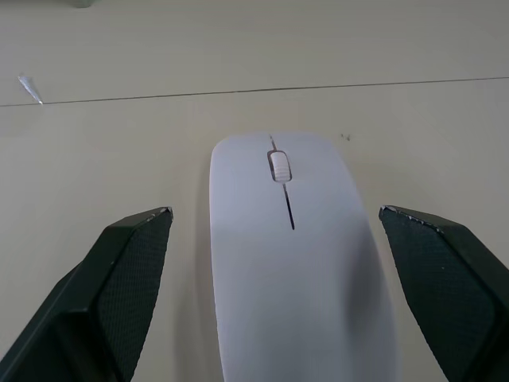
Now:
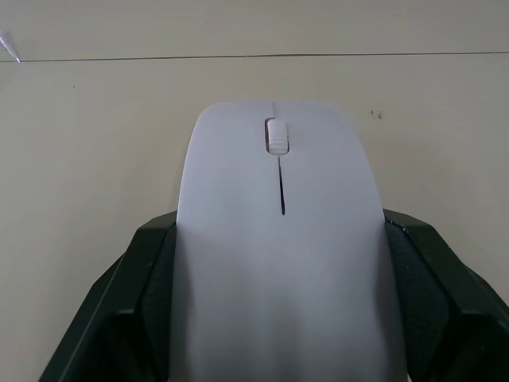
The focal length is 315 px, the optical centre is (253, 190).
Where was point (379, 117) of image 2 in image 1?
[348, 139]
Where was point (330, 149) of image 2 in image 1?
[309, 170]
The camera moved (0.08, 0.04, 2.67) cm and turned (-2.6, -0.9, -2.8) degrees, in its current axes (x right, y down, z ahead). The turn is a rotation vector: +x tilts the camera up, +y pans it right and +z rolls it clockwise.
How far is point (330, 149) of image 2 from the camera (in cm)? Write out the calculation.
Match in image 1: (309, 170)
Lens distortion: small
Without the rotation = (309, 170) rotated by (2.6, 0.9, 2.8) degrees = (316, 158)
Disparity in x = 316 − 330 = -14 px
Pixels from centre = 316 − 253 = 63 px
Depth = (focal length × move right − pixels from centre × move ahead) ÷ disparity = (315 × 0.08 − 63 × 2.67) ÷ (-14) = (25.2 − 168.21) ÷ (-14) = -143.01 ÷ (-14) = 10.2 cm
